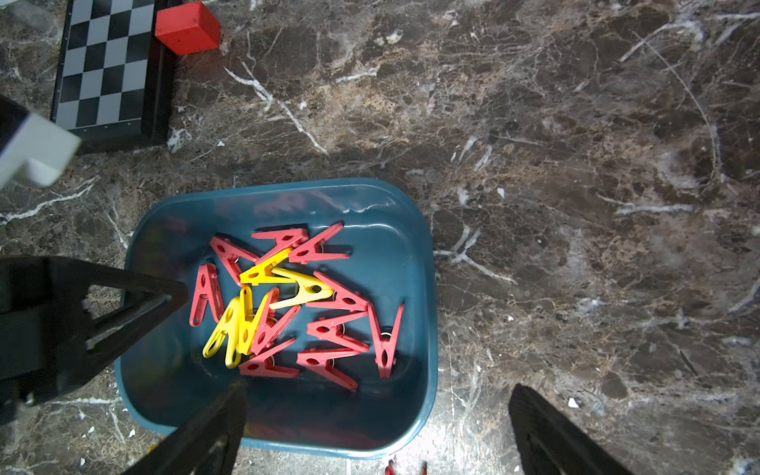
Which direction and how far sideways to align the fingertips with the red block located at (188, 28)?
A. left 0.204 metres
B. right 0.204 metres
A
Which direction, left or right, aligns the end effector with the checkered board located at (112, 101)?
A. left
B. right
A
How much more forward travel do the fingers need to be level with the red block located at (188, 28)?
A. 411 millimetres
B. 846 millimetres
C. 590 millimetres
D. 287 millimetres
D
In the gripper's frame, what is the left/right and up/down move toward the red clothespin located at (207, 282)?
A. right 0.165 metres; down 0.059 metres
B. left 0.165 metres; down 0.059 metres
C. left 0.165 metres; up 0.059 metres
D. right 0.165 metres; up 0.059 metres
B
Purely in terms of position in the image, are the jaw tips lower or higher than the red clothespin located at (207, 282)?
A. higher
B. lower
B
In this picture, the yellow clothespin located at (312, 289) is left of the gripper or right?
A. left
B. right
A
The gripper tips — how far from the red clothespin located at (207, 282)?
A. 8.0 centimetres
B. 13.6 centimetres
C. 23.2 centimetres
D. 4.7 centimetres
C
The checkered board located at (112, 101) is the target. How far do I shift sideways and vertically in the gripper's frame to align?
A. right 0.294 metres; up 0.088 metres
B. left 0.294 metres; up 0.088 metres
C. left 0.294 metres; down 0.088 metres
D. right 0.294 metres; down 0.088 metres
B
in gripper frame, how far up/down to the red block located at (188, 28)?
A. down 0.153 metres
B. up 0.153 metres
B
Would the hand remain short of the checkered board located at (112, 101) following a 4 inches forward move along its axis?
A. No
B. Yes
B
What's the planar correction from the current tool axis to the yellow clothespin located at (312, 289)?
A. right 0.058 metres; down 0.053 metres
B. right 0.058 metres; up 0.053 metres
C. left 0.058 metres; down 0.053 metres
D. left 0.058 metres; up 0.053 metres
C
